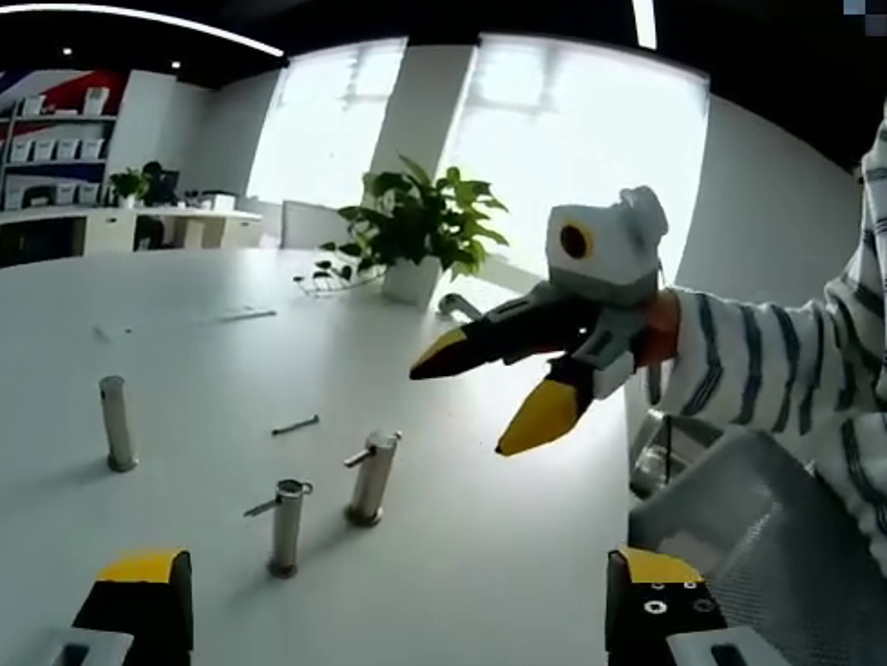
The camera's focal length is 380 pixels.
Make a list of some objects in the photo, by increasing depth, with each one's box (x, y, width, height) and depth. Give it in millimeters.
metal cylinder: [268, 480, 45, 97], 171 mm
metal cylinder: [100, 376, 38, 96], 215 mm
metal cylinder: [346, 433, 56, 94], 227 mm
green potted plant: [313, 157, 194, 151], 823 mm
green potted plant: [110, 168, 40, 40], 2254 mm

